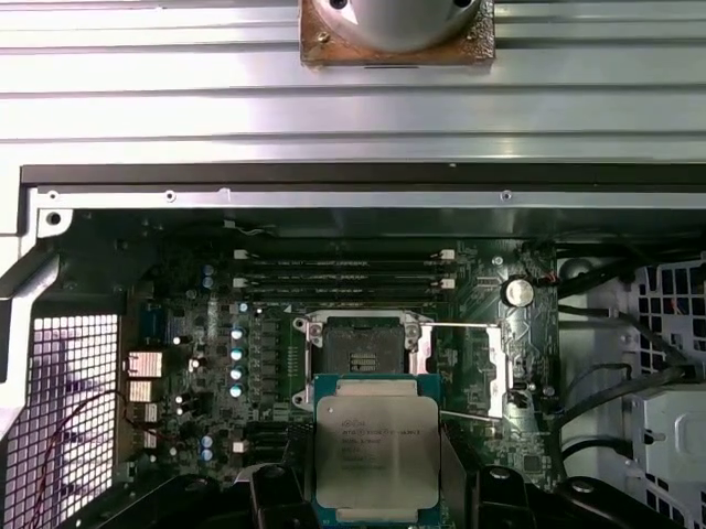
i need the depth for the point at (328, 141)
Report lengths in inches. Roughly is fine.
The point at (328, 141) sits about 14 inches away.
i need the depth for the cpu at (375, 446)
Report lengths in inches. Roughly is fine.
The camera is 6 inches from the cpu at (375, 446).
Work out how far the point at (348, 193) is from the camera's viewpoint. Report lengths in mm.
The point at (348, 193) sits about 178 millimetres away.
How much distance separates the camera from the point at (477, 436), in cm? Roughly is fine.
31 centimetres or so.
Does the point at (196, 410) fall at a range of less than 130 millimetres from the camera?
no
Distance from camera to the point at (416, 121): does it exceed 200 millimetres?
yes
